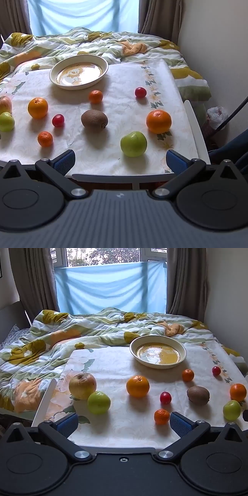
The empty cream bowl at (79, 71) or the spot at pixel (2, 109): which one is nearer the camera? The spot at pixel (2, 109).
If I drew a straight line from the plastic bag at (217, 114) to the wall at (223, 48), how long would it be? About 16.6 in.
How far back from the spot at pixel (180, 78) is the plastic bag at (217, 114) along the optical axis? About 3.7 in.
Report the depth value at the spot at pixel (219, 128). About 23.0 in.
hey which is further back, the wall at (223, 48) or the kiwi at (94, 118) The wall.
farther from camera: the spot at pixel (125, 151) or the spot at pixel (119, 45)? The spot at pixel (119, 45).
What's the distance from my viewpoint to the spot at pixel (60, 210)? About 1.7 in.
